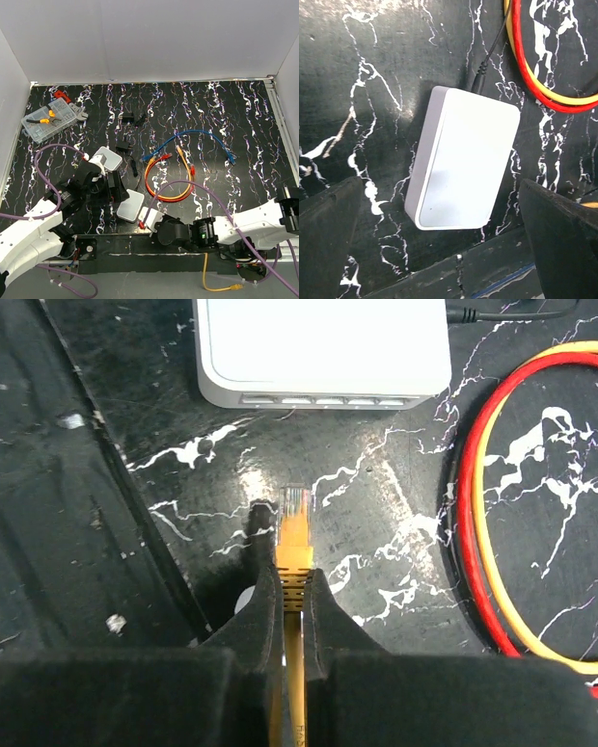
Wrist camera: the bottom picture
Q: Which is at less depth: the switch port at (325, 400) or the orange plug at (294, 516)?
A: orange plug
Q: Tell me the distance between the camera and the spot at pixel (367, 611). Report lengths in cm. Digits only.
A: 18.4
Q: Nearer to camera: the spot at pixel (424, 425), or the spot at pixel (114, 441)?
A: spot at pixel (114, 441)
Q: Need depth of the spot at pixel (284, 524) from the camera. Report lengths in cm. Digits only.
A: 14.5
